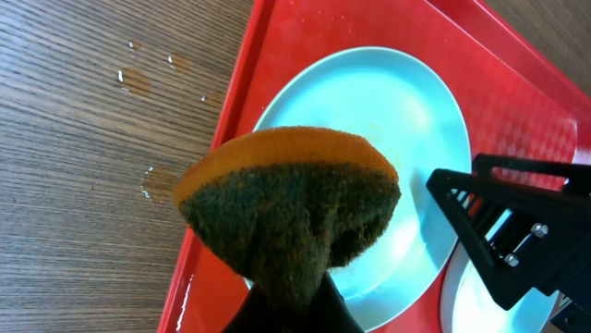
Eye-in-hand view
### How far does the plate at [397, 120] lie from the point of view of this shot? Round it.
Its depth is about 8 inches.

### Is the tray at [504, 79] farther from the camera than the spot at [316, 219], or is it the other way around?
The tray at [504, 79], it's more distant.

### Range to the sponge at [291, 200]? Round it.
Maybe 3 inches.

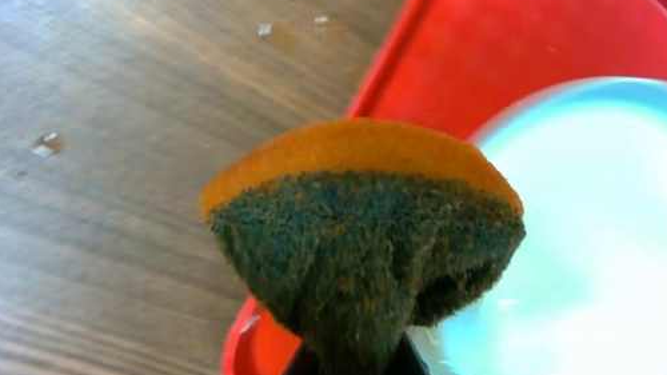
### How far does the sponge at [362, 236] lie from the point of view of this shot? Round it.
Its depth is about 3 inches.

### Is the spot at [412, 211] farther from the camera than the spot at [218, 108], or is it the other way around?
The spot at [218, 108], it's more distant.

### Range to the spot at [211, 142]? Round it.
Maybe 7 inches.

